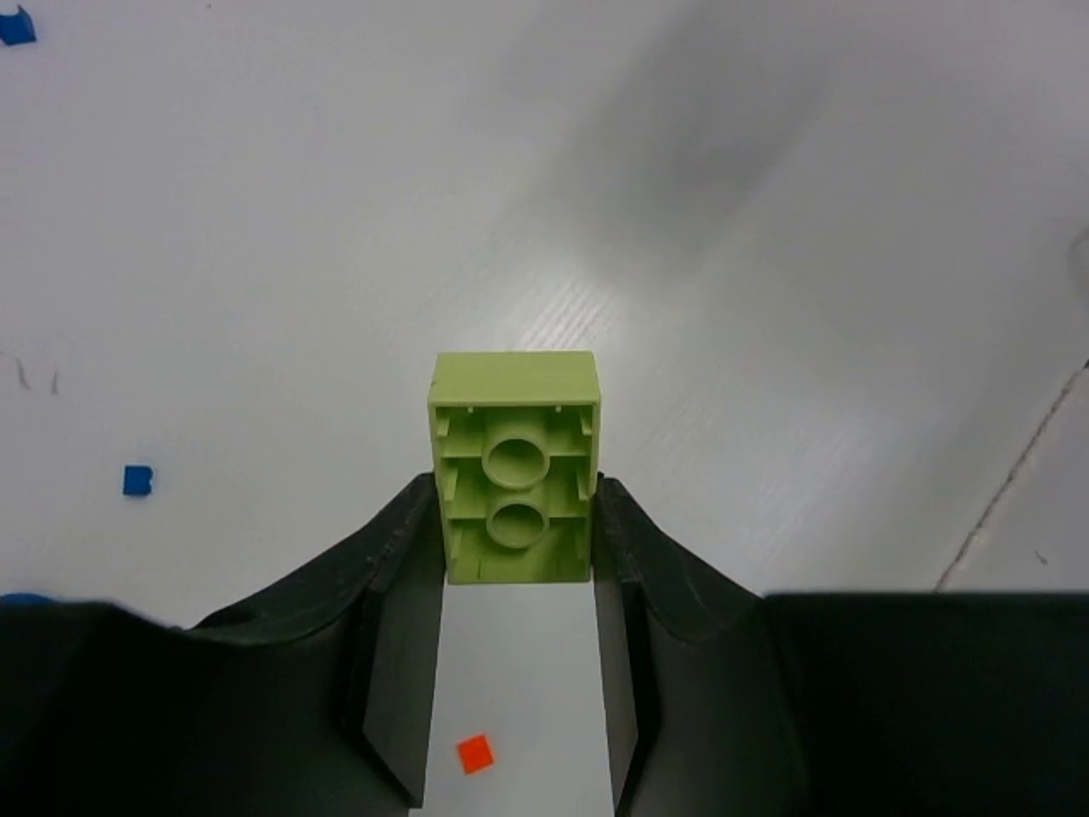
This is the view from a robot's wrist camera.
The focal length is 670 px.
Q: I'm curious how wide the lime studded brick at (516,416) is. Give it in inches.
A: 1.2
